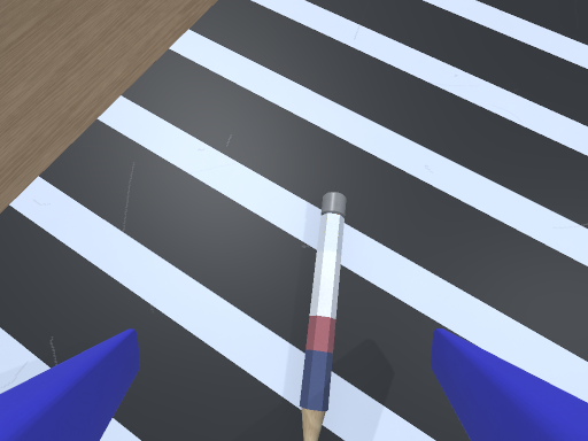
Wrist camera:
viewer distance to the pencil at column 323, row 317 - 13.7cm
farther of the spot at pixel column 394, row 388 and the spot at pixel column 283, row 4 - The spot at pixel column 283, row 4
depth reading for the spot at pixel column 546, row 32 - 20.8cm
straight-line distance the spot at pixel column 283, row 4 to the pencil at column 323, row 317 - 18.9cm
